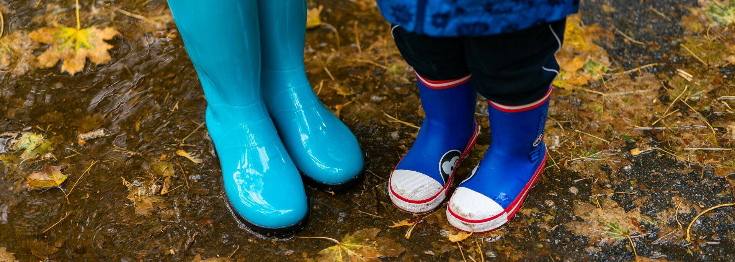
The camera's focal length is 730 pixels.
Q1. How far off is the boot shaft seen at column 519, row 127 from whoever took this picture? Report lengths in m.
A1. 0.884

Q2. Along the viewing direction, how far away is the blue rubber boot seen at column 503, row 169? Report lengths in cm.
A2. 94.6

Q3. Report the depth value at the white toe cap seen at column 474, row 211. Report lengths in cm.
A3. 92.2

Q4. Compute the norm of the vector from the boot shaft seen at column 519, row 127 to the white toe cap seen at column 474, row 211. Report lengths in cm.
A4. 12.4

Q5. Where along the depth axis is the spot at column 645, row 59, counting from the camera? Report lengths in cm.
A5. 126.4

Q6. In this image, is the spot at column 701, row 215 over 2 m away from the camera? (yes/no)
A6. no

